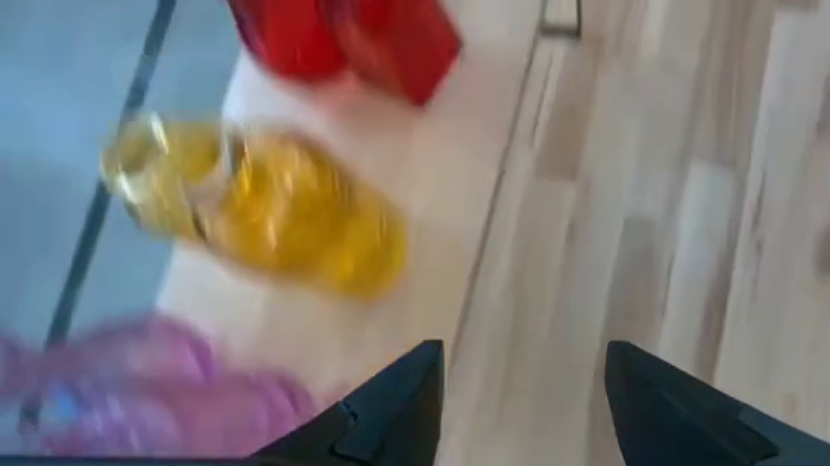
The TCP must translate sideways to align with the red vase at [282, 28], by 12.6 cm left.
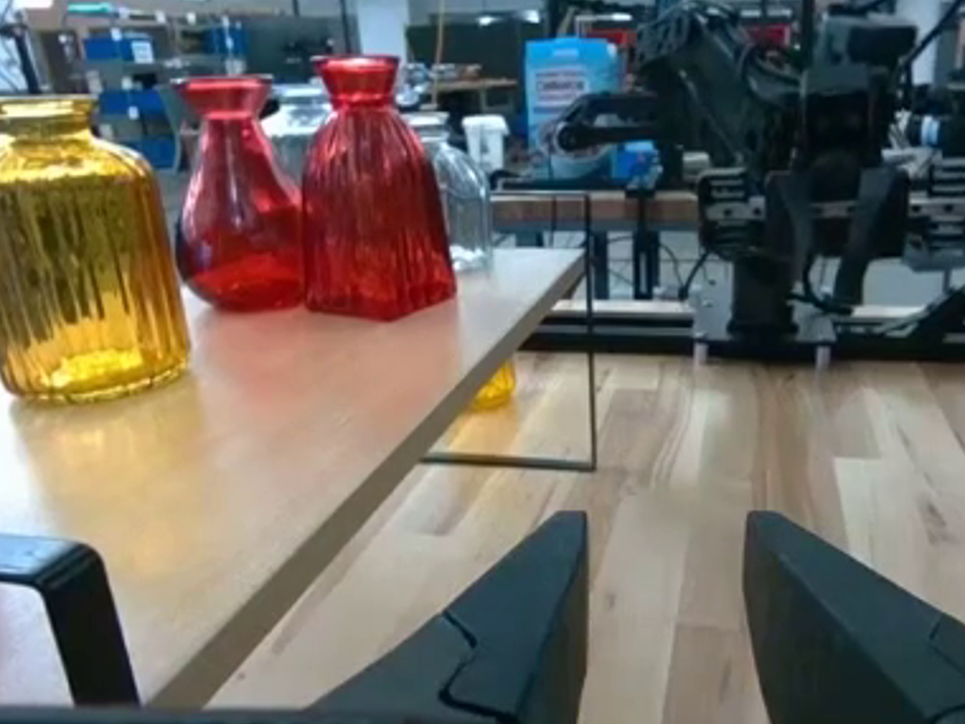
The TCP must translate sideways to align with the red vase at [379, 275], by 10.9 cm left.
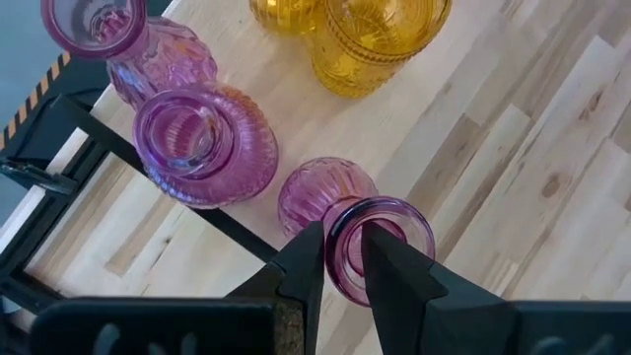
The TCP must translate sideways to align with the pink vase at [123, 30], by 8.9 cm left.
